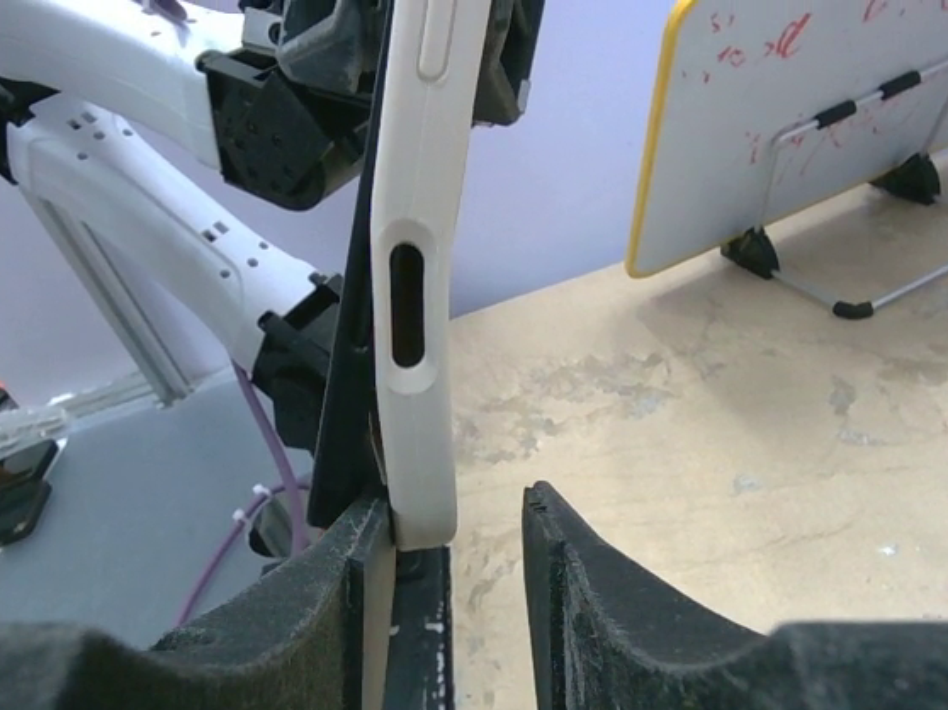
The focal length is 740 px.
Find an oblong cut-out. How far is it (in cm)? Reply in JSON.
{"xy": [408, 306], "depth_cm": 11.3}
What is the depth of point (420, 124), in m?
0.10
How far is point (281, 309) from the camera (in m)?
0.43
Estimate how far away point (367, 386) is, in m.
0.12
